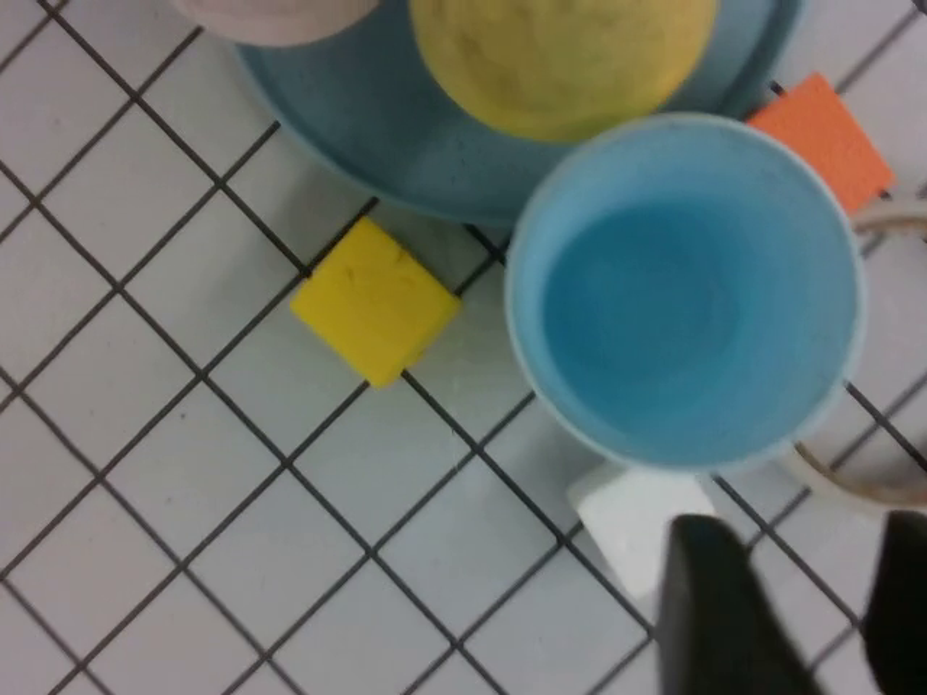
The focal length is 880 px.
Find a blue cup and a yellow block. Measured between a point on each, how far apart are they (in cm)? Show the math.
Blue cup: at (684, 278), depth ≈ 27.8 cm
Yellow block: at (374, 304), depth ≈ 26.7 cm
Gap across the image ≈ 9.7 cm
Depth gap = 27.8 - 26.7 = 1.1 cm
Distance = √(gap across the image² + depth gap²) = √(9.7² + 1.1²) = 9.8 cm
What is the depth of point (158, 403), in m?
0.307
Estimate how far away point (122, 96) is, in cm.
31.3
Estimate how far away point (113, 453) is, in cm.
30.7
